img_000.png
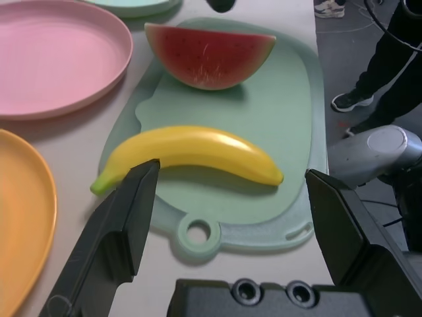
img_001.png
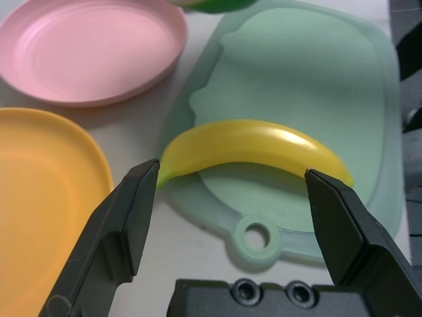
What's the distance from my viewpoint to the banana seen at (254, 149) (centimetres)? Roughly 21.1 centimeters from the viewpoint.
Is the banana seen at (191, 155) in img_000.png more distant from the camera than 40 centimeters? no
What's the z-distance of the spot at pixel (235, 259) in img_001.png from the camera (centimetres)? About 19.7 centimeters from the camera.
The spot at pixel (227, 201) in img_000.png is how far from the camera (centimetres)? That's 23.6 centimeters.
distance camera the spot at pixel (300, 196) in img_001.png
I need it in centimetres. About 21.9 centimeters.
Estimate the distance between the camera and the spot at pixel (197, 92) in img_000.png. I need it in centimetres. Somewhere near 31.2 centimeters.
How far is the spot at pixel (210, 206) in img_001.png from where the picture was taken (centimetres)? Maybe 21.6 centimeters.
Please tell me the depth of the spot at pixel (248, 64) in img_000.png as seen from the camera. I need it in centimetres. That's 28.5 centimeters.
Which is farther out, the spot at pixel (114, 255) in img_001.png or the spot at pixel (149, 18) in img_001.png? It's the spot at pixel (149, 18) in img_001.png.
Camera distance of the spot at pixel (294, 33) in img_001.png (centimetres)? 32.6 centimeters from the camera.
